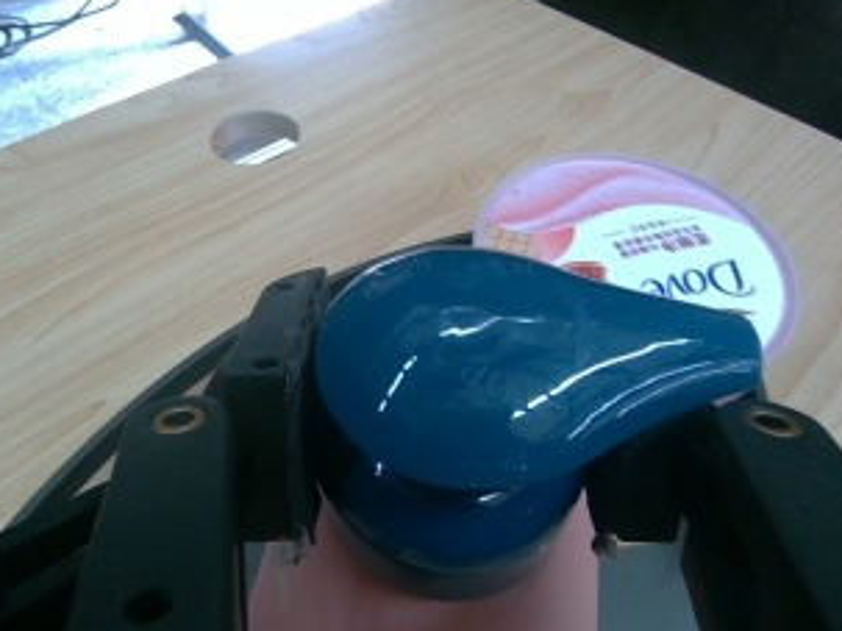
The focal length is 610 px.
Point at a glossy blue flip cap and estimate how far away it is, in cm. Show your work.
Pixel: (498, 362)
Edges: (319, 332), (667, 419)
Apparent size = √((667 − 319)² + (419 − 332)²) = 359 px
True size ≈ 4.6 cm
Depth = focal length × true size / apparent size = 610 × 4.6 / 359 = 7.8 cm
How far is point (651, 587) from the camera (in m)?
0.190
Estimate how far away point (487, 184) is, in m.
0.315
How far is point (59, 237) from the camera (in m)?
0.290
